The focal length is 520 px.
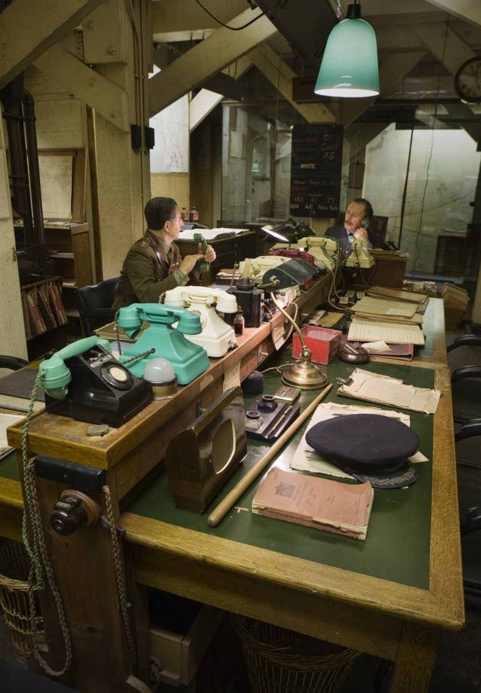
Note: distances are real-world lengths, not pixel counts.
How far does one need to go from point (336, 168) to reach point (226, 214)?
252 centimetres

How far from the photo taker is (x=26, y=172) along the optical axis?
439 centimetres

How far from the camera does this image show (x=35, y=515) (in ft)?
4.00

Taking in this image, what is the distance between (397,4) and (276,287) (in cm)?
449

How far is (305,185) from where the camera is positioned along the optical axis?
6.09 meters

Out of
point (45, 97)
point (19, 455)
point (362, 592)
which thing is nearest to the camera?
point (362, 592)

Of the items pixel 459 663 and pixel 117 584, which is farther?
pixel 459 663

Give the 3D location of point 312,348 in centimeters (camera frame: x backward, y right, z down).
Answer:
(-242, 34, 1)

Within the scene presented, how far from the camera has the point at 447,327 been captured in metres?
5.01

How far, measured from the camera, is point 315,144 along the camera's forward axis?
232 inches

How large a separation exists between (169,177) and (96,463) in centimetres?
628

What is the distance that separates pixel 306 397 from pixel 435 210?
5.94 m

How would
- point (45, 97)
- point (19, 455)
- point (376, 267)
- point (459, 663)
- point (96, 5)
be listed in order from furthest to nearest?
point (45, 97)
point (376, 267)
point (96, 5)
point (459, 663)
point (19, 455)

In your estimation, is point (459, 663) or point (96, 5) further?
point (96, 5)

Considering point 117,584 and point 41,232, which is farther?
point 41,232

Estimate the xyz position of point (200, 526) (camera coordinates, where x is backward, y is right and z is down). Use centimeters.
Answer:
(-125, -10, 44)

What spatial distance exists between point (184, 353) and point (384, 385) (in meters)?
1.02

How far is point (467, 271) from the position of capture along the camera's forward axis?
7164mm

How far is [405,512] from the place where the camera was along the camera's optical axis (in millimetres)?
1339

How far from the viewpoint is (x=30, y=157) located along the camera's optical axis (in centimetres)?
447

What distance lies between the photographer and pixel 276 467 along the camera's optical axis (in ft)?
4.90

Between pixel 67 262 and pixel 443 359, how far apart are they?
13.7ft

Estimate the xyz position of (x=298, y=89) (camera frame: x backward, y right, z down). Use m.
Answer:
(-5.51, 0.61, -2.74)
